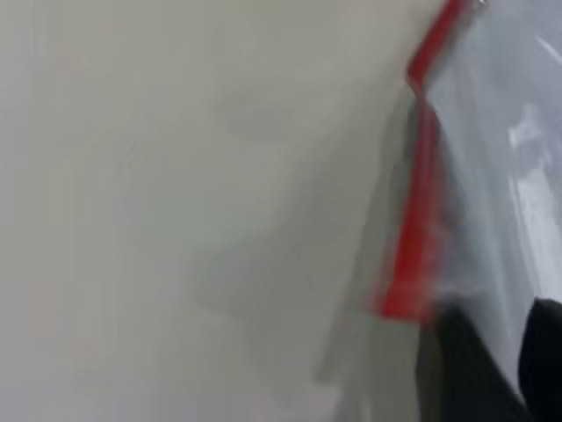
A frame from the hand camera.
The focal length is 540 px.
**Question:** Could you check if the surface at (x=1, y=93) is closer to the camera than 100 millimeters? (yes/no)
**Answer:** No.

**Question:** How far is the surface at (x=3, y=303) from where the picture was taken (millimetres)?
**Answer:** 225 millimeters.

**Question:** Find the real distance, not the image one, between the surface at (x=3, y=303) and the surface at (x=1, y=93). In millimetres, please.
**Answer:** 106 millimeters.

